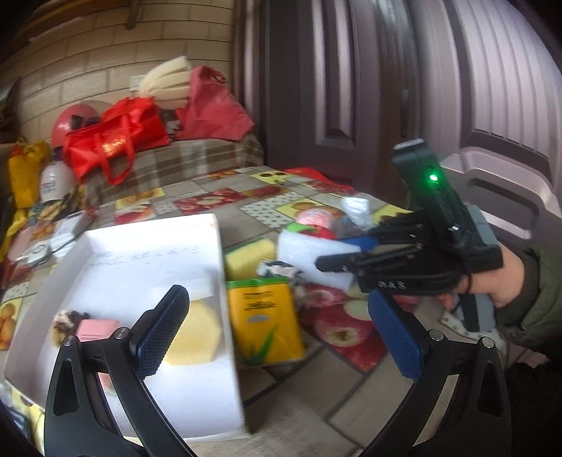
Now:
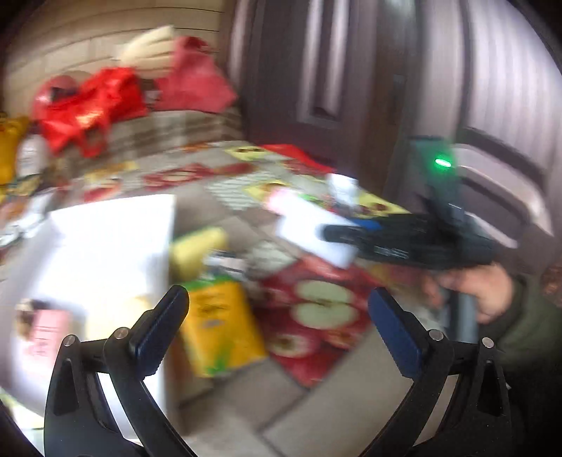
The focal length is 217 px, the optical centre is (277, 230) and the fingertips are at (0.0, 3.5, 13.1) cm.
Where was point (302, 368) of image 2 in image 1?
[358, 355]
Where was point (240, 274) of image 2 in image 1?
[288, 278]
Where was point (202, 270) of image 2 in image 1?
[255, 278]
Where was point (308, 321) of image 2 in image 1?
[356, 315]
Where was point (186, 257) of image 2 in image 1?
[240, 265]
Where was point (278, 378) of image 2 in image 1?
[339, 365]
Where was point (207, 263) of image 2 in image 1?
[258, 270]
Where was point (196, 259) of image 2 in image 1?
[249, 267]
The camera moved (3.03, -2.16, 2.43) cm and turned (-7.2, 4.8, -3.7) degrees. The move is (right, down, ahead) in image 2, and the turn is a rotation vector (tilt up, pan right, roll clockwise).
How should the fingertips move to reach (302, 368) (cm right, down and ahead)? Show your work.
Same point in image 1: (358, 355)
Lens distortion: large, but it has little effect on this depth
With the camera's turn undone = (358, 355) rotated by (7.2, -4.8, 3.7) degrees = (327, 322)
Parallax in y = 322 - 368 = -46 px
Pixels from centre = 322 - 230 = 92 px
Depth = (focal length * move down - pixels from centre * move ahead) / parallax = (217 * (-2.16) - 92 * 2.43) / (-46) = (-468.72 - 223.56) / (-46) = -692.28 / (-46) = 15.0 cm
Right of the camera ≈ 2.0 cm
Down from the camera ≈ 11.2 cm
From the fingertips = (right, down, depth) - fingertips = (2.0, 11.2, 15.0) - (0.0, 3.5, 13.1) = (2.0, 7.7, 1.9) cm
Between the fingers? no
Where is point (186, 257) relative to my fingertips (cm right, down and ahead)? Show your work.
Same point in image 1: (240, 265)
Lens distortion: too large to triangulate
Depth ≈ 20.1 cm
Right of the camera ≈ -9.1 cm
Down from the camera ≈ 2.7 cm
From the fingertips = (right, down, depth) - fingertips = (-9.1, 2.7, 20.1) - (0.0, 3.5, 13.1) = (-9.1, -0.8, 7.0) cm
Between the fingers? no
